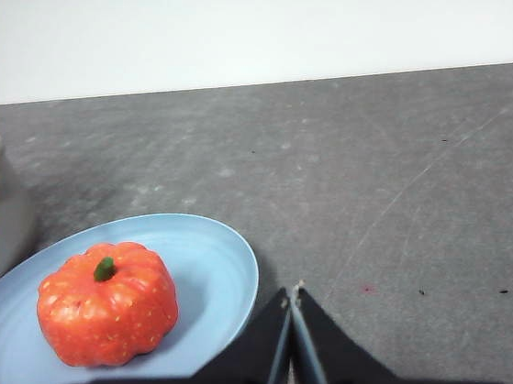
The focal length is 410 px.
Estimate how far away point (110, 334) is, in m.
0.236
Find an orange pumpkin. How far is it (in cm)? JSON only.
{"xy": [107, 307], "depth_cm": 23.6}
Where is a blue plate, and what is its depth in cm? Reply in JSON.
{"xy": [212, 265], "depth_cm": 33.1}
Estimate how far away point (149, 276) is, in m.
0.254
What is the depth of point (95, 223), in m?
0.415
